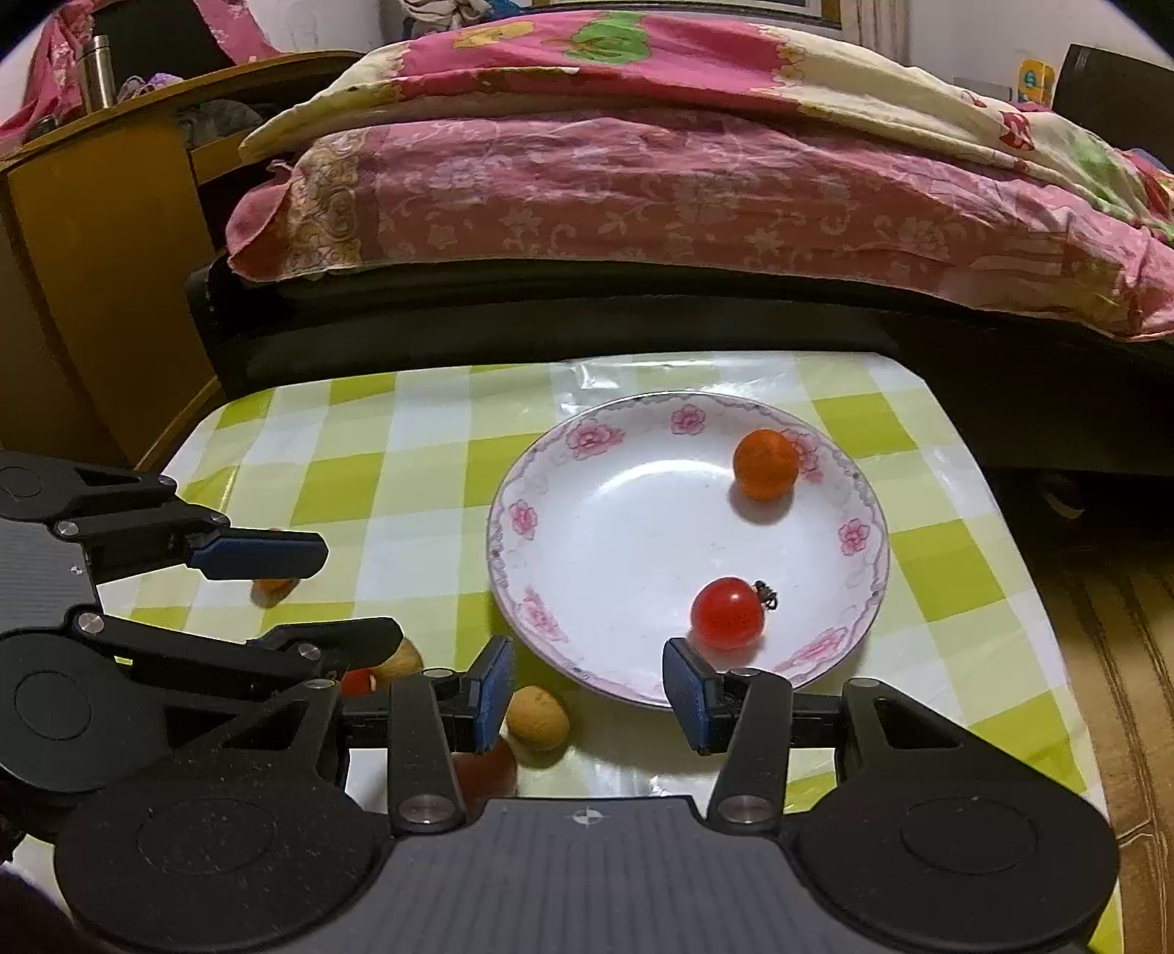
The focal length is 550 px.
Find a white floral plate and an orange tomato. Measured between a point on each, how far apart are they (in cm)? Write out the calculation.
White floral plate: at (621, 511), depth ≈ 28.3 cm
Orange tomato: at (764, 459), depth ≈ 26.2 cm
Difference in the image plane ≈ 7.5 cm
Depth difference = 28.3 - 26.2 = 2.1 cm
Straight-line distance = √(difference in the image plane² + depth difference²) = √(7.5² + 2.1²) = 7.8 cm
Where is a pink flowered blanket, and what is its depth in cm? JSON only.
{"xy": [646, 183], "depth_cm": 30.8}
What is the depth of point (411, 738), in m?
0.073
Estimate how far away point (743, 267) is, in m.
0.341
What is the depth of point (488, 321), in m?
0.367
